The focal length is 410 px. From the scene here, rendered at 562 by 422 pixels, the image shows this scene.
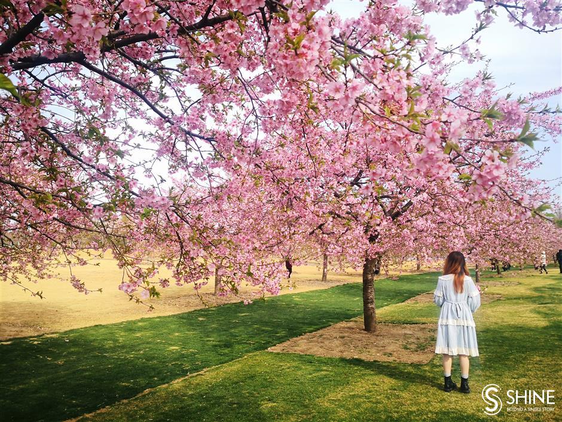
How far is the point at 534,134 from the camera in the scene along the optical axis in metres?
2.33

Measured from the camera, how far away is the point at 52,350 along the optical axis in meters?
12.1

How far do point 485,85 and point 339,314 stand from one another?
42.1ft

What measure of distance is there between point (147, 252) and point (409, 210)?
7.17m

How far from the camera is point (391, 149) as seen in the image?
9.80 feet

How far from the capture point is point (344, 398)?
738cm

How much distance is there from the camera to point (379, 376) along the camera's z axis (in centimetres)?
867

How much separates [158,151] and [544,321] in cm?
1426

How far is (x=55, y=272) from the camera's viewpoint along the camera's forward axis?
4044 centimetres

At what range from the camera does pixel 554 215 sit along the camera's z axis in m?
2.76

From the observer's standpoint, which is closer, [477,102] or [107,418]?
[107,418]

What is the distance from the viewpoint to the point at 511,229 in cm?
1565

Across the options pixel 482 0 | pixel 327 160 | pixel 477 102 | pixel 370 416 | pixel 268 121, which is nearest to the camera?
pixel 482 0

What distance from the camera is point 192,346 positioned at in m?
12.3

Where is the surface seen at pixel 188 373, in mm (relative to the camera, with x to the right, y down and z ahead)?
(-2158, 3775, 9547)

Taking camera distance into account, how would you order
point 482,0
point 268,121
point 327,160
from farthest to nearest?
point 327,160, point 268,121, point 482,0

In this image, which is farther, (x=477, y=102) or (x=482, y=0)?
(x=477, y=102)

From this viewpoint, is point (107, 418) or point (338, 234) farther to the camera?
point (338, 234)

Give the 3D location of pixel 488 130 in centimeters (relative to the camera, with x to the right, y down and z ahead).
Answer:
(492, -190, 977)

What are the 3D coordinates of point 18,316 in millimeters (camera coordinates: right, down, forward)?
(-11543, 4633, 18109)

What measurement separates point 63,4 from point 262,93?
2724mm

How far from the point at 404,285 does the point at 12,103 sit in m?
30.1

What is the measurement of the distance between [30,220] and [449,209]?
968cm
